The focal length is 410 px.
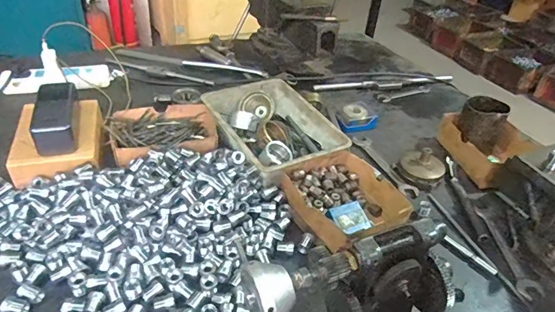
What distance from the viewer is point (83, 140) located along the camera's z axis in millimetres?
633

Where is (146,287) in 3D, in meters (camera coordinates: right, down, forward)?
(-0.157, 0.157, 0.486)

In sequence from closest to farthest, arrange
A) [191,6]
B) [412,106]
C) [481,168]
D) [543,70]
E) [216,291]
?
[216,291] → [481,168] → [412,106] → [191,6] → [543,70]

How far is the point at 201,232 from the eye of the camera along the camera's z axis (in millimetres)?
554

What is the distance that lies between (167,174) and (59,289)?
0.691ft

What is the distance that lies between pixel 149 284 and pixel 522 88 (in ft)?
8.620

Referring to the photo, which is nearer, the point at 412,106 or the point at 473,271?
the point at 473,271

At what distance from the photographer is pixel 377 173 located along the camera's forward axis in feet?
2.255

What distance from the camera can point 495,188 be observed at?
0.695 meters

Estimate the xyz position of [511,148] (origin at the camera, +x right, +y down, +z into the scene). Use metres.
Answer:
(0.444, -0.014, 0.772)

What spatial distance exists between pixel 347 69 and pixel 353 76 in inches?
5.14

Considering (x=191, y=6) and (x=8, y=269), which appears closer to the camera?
(x=8, y=269)

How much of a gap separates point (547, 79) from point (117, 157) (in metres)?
2.562

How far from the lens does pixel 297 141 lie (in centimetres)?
73.2

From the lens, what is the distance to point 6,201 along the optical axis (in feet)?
1.887

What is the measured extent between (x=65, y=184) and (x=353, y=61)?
827 millimetres

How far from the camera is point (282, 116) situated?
81.0cm

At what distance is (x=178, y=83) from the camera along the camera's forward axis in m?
0.917

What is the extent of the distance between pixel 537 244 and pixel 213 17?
202.5 cm

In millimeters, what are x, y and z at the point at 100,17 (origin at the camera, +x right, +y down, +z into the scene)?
(-971, -762, 2236)

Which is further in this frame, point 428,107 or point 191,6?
point 191,6

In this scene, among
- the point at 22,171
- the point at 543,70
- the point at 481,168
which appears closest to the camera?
the point at 22,171

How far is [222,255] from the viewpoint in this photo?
0.533 meters
